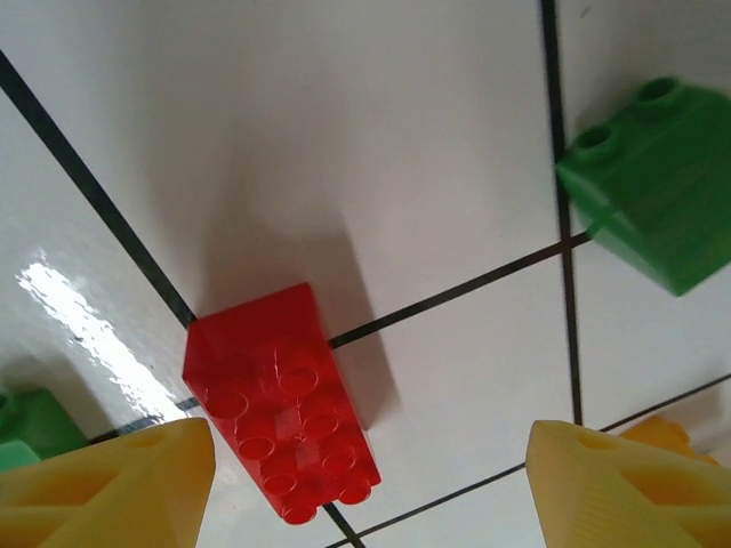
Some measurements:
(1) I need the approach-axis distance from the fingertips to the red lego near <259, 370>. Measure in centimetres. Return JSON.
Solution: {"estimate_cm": 1.2}
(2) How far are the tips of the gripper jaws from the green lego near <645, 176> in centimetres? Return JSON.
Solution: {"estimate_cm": 8.2}
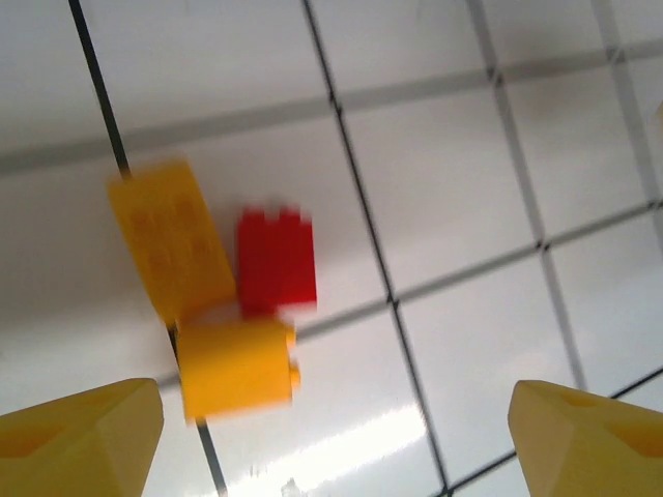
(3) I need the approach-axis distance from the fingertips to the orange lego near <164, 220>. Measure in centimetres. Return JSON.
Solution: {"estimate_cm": 7.5}
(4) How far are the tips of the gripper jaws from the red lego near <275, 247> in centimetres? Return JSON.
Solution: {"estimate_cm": 8.9}
